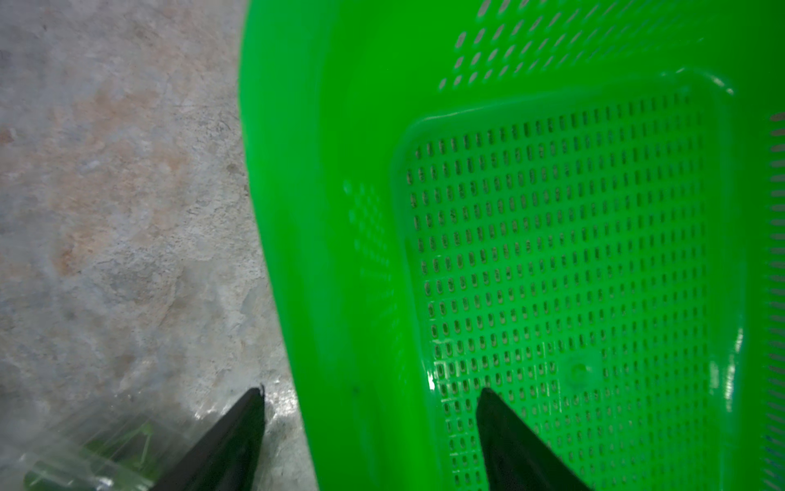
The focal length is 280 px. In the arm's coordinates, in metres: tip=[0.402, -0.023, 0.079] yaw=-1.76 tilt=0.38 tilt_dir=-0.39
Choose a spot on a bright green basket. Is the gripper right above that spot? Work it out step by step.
Bright green basket: at (519, 188)
Where the gripper would land: (368, 330)
Gap right in the image ≈ 0.080 m
Gap up in the image ≈ 0.074 m
Image right, in the arm's axes = (cos(yaw), sin(yaw)) = (cos(-1.76), sin(-1.76)) = (-0.188, -0.982)
Image up, in the arm's axes = (-sin(yaw), cos(yaw)) = (0.982, -0.188)
Move = gap right × image right + gap up × image up = 0.080 × (-0.188, -0.982) + 0.074 × (0.982, -0.188) = (0.058, -0.092) m
Target = tip + move = (0.402, -0.023) + (0.058, -0.092) = (0.460, -0.115) m
Length of the move = √(0.058² + (-0.092)²) = 0.109 m
Lined up (within 0.02 m)? 0.109 ≥ 0.02, so no
